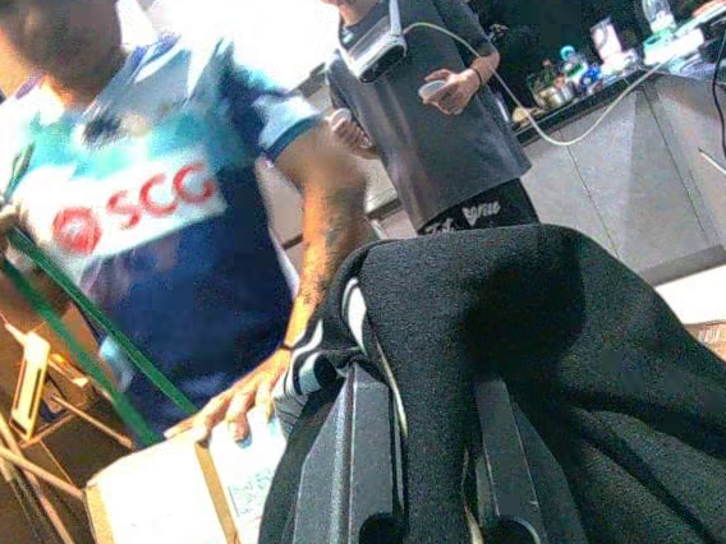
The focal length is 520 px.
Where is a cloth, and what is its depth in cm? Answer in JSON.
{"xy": [139, 194], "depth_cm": 62.7}
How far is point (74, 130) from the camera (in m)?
0.62
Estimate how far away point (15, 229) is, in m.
0.59
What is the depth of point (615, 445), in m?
0.10
